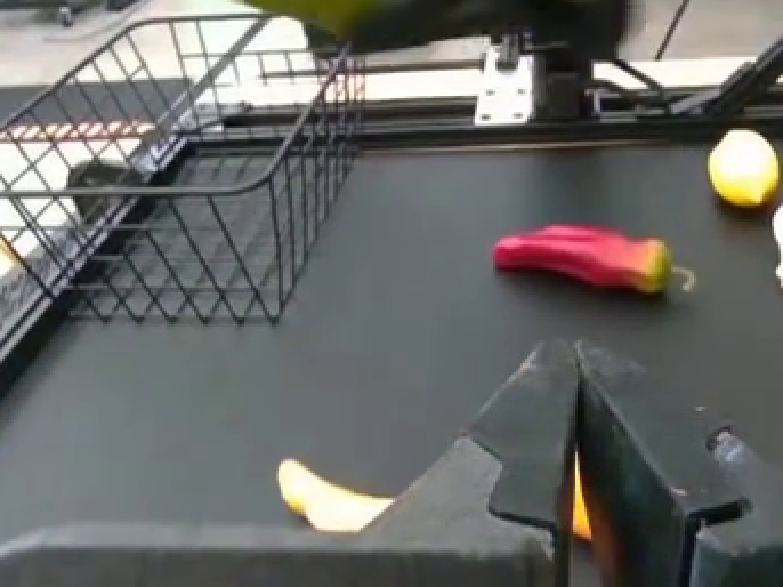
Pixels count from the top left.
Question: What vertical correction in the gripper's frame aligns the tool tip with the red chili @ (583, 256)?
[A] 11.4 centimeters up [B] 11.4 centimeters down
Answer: [B] 11.4 centimeters down

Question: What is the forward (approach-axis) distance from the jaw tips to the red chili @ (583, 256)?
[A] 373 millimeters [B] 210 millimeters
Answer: [A] 373 millimeters

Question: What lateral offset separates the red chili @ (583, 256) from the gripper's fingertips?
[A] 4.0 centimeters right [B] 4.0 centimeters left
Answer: [A] 4.0 centimeters right

